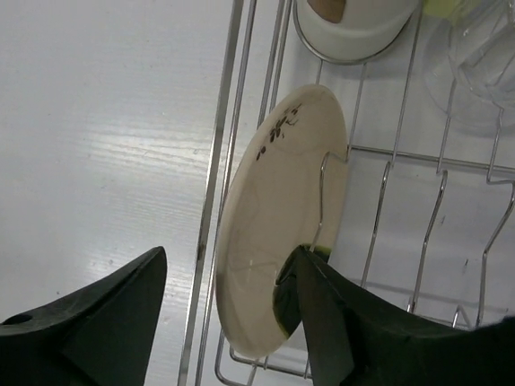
- In the photo, compared with the cream plate at column 244, row 271, is the rack at column 292, row 372 down or up?
- Down.
- Should the gripper move right or left so that it ends up farther from the rack at column 292, row 372?
- Left.
- Moving the rack at column 292, row 372 so it sits at the cream plate at column 244, row 271: farther from the camera, or closer to the camera?
- Closer.
